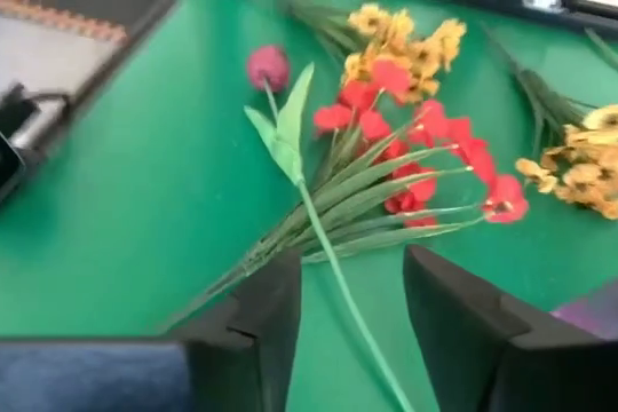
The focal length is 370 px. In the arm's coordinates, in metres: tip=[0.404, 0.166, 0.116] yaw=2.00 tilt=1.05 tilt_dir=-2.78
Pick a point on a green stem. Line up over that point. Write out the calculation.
Green stem: at (380, 361)
Going straight down, the gripper lands at: (303, 371)
Offset right in the image ≈ 0.043 m
Offset up in the image ≈ 0.008 m
Image right, in the arm's axes = (cos(yaw), sin(yaw)) = (cos(2.00), sin(2.00)) = (-0.416, 0.909)
Image up, in the arm's axes = (-sin(yaw), cos(yaw)) = (-0.909, -0.416)
Move = offset right × image right + offset up × image up = 0.043 × (-0.416, 0.909) + 0.008 × (-0.909, -0.416) = (-0.025, 0.036) m
Target = tip + move = (0.404, 0.166) + (-0.025, 0.036) = (0.379, 0.202) m
Length of the move = √((-0.025)² + 0.036²) = 0.044 m
Lined up to begin with (within 0.02 m)? 0.044 ≥ 0.02, so no
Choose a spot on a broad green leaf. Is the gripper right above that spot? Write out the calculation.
Broad green leaf: at (292, 110)
Going straight down, the gripper lands at: (303, 371)
Offset right in the image ≈ -0.015 m
Offset up in the image ≈ 0.183 m
Image right, in the arm's axes = (cos(yaw), sin(yaw)) = (cos(2.00), sin(2.00)) = (-0.416, 0.909)
Image up, in the arm's axes = (-sin(yaw), cos(yaw)) = (-0.909, -0.416)
Move = offset right × image right + offset up × image up = -0.015 × (-0.416, 0.909) + 0.183 × (-0.909, -0.416) = (-0.160, -0.090) m
Target = tip + move = (0.404, 0.166) + (-0.160, -0.090) = (0.244, 0.076) m
Length of the move = √((-0.160)² + (-0.090)²) = 0.184 m
Lined up (within 0.02 m)? 0.184 ≥ 0.02, so no
